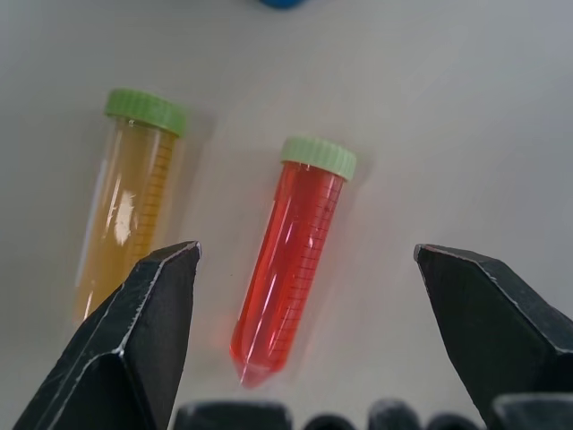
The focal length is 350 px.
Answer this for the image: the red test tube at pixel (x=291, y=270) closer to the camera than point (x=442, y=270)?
No.
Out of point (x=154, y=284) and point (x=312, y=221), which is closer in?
Point (x=154, y=284).
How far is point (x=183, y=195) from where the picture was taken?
18.6 centimetres.
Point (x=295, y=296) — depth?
16.5 centimetres.
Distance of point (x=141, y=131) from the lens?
16.2 centimetres.
